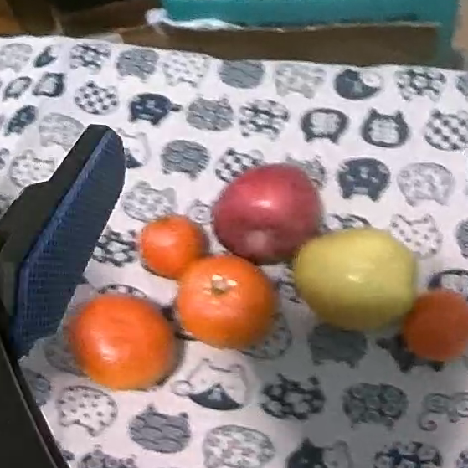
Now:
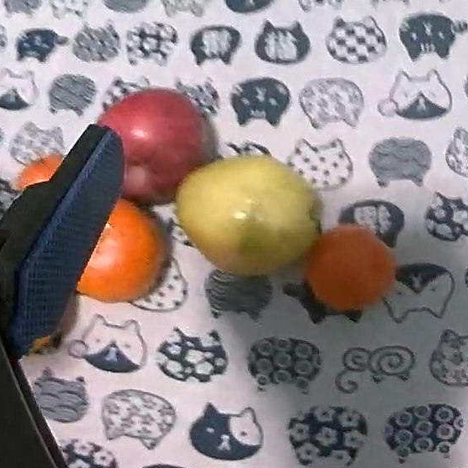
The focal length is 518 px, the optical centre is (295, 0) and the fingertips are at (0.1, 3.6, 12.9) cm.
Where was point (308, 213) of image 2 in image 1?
[406, 279]
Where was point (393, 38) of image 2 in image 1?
out of view
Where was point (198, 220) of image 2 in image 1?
[312, 281]
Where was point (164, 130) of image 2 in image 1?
[289, 202]
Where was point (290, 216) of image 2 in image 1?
[391, 280]
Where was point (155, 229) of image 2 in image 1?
[263, 285]
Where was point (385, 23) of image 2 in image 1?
out of view
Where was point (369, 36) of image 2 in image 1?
[462, 127]
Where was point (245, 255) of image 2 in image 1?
[351, 313]
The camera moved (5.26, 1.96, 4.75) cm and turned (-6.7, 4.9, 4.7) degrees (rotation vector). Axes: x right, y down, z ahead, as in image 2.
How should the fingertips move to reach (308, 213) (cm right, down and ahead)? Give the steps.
Match in image 1: (406, 279)
Lens distortion: too large to triangulate
Depth ≈ 25.2 cm
Right of the camera ≈ 0.7 cm
Down from the camera ≈ 11.0 cm
From the fingertips = (right, down, depth) − fingertips = (0.7, 11.0, 25.2) − (0.1, 3.6, 12.9) = (0.6, 7.4, 12.3) cm
If I closed now, would that point be between the fingertips? no
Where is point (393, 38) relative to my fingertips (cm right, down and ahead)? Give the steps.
Match in image 1: out of view, so can't triangulate
Depth ≈ 36.1 cm
Right of the camera = (x − centre x) × depth / focal length = (393 − 295) × 36.1 / 518 = 6.8 cm
Down from the camera = (y − centre y) × depth / focal length = (38 − 0) × 36.1 / 518 = 2.6 cm
From the fingertips = (right, down, depth) − fingertips = (6.8, 2.6, 36.1) − (0.1, 3.6, 12.9) = (6.7, -1.0, 23.2) cm
If I closed now, would that point be between the fingertips? no
